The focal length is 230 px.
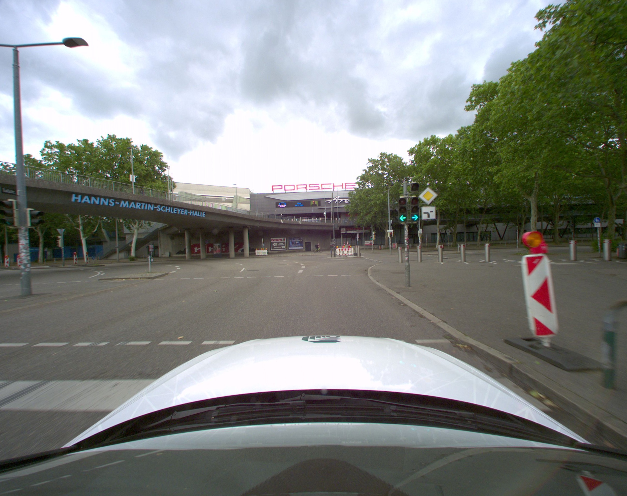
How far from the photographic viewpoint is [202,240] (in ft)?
131

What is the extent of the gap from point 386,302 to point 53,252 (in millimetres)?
78421

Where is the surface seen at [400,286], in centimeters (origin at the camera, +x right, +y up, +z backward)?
(288, -137, -816)

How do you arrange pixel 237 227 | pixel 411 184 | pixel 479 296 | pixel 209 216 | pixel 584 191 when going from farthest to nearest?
pixel 584 191 → pixel 237 227 → pixel 209 216 → pixel 411 184 → pixel 479 296

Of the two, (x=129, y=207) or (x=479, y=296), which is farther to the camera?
(x=129, y=207)

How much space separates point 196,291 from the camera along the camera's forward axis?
843cm

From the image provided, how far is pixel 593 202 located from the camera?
4853 cm

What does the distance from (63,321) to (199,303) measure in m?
2.67

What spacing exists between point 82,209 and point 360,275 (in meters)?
24.4

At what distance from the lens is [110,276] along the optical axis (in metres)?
14.7

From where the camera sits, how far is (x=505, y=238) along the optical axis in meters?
67.1

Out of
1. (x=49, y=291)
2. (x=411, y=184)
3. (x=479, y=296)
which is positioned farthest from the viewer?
(x=49, y=291)

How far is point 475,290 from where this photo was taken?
710cm

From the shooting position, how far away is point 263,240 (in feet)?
160

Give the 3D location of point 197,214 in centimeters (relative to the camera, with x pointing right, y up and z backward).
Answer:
(-1437, 380, -2807)

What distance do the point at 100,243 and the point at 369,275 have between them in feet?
237

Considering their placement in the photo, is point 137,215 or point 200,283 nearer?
point 200,283

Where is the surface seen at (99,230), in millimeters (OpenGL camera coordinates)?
(-42445, 3154, -45571)

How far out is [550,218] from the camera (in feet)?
180

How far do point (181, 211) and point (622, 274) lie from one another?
3197 cm

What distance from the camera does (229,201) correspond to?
239ft

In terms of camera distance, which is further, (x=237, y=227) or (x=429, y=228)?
(x=429, y=228)

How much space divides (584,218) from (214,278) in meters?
69.4
